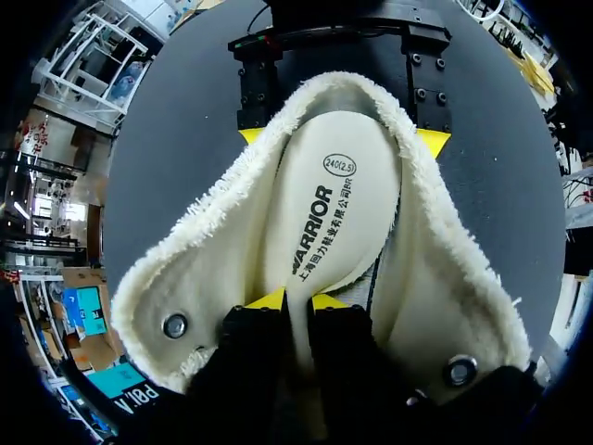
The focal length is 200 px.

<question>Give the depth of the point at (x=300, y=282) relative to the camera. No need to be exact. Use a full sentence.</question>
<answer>Looking through the camera, the point at (x=300, y=282) is about 97 mm away.</answer>
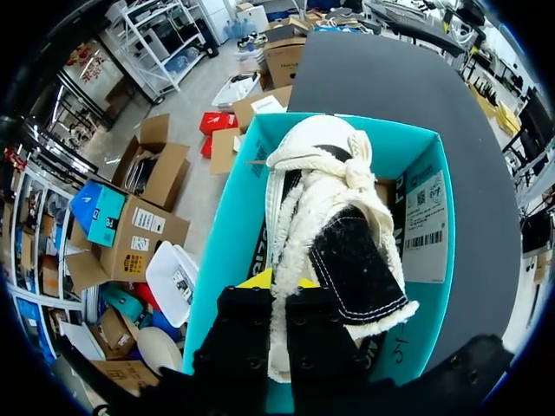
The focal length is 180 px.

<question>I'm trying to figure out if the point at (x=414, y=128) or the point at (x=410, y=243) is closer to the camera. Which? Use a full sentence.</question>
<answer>The nearer to the camera, of the point at (x=414, y=128) and the point at (x=410, y=243), is the point at (x=414, y=128).</answer>
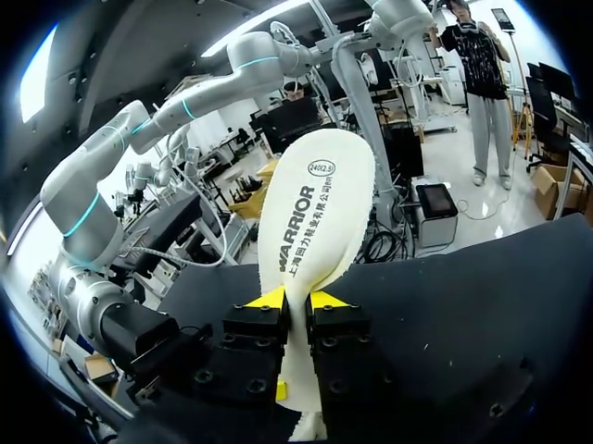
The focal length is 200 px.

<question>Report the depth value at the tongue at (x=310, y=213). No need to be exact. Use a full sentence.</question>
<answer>The estimated depth of the tongue at (x=310, y=213) from the camera is 114 mm.</answer>
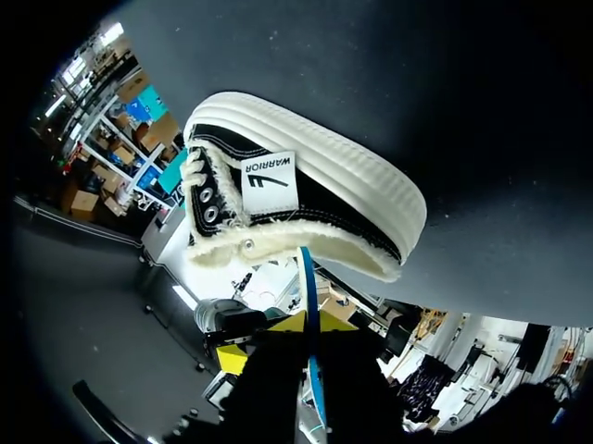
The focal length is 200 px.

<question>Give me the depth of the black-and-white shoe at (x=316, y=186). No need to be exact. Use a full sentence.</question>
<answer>From the viewpoint of this photo, the black-and-white shoe at (x=316, y=186) is 104 mm away.</answer>
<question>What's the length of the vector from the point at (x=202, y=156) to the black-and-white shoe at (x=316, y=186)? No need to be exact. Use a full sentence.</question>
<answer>The actual distance between the point at (x=202, y=156) and the black-and-white shoe at (x=316, y=186) is close to 106 mm.</answer>
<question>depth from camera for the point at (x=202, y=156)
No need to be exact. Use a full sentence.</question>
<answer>The distance between the lens and the point at (x=202, y=156) is 135 mm.</answer>
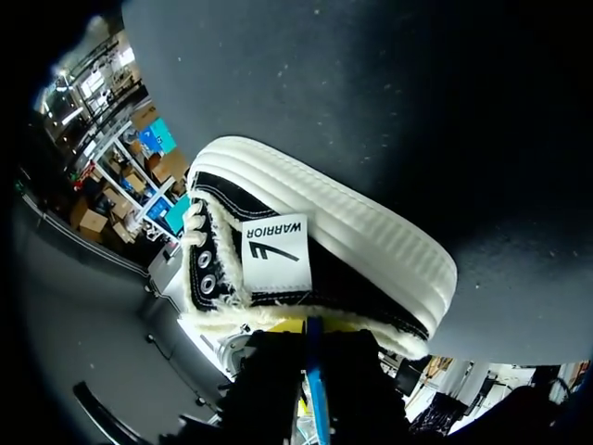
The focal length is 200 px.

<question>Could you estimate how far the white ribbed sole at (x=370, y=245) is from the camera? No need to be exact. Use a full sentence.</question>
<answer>The scene depth at the white ribbed sole at (x=370, y=245) is 83 mm.</answer>
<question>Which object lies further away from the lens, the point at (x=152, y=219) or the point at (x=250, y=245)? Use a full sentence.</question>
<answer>For the point at (x=152, y=219) versus the point at (x=250, y=245), the deeper object is the point at (x=152, y=219).</answer>
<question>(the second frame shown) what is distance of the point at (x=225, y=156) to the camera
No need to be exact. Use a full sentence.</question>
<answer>The point at (x=225, y=156) appears at a camera distance of 848 mm.</answer>
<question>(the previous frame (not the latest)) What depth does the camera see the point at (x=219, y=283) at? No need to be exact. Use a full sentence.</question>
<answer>The distance from the camera to the point at (x=219, y=283) is 3142 mm.</answer>
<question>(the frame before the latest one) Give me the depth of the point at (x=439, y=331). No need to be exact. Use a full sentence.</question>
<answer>The point at (x=439, y=331) appears at a camera distance of 1311 mm.</answer>
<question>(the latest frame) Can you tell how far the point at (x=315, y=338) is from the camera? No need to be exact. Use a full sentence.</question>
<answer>The range from the camera to the point at (x=315, y=338) is 79 mm.</answer>
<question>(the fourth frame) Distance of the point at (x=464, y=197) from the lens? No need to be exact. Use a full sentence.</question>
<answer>From the look of it, the point at (x=464, y=197) is 76 mm from the camera.</answer>
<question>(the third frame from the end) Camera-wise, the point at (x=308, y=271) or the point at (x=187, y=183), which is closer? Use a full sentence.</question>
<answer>Of the point at (x=187, y=183) and the point at (x=308, y=271), the one nearer the lens is the point at (x=308, y=271).</answer>
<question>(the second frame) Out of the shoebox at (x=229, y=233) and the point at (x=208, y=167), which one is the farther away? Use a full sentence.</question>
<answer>Depth comparison of the shoebox at (x=229, y=233) and the point at (x=208, y=167): the farther is the point at (x=208, y=167).</answer>
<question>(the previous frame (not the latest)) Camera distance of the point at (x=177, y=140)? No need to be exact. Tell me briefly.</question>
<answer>The point at (x=177, y=140) sits 2096 mm from the camera.</answer>
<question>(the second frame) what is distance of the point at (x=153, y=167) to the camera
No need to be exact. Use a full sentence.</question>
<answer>From the lens, the point at (x=153, y=167) is about 1122 mm away.</answer>
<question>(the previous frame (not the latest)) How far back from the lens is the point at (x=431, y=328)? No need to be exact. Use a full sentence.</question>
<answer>The camera is separated from the point at (x=431, y=328) by 2206 mm.</answer>
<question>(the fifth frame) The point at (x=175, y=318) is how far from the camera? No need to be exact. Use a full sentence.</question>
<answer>From the lens, the point at (x=175, y=318) is about 2687 mm away.</answer>
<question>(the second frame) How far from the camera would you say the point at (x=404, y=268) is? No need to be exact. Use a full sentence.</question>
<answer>The camera is separated from the point at (x=404, y=268) by 187 mm.</answer>
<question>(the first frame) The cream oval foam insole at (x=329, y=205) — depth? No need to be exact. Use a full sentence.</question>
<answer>From the look of it, the cream oval foam insole at (x=329, y=205) is 94 mm from the camera.</answer>
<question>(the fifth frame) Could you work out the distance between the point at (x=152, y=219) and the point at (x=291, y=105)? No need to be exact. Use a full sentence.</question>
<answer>The Euclidean distance from the point at (x=152, y=219) to the point at (x=291, y=105) measures 3128 mm.</answer>
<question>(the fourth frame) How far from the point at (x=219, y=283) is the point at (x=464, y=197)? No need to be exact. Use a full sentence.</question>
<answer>The segment joining the point at (x=464, y=197) and the point at (x=219, y=283) has a length of 3608 mm.</answer>
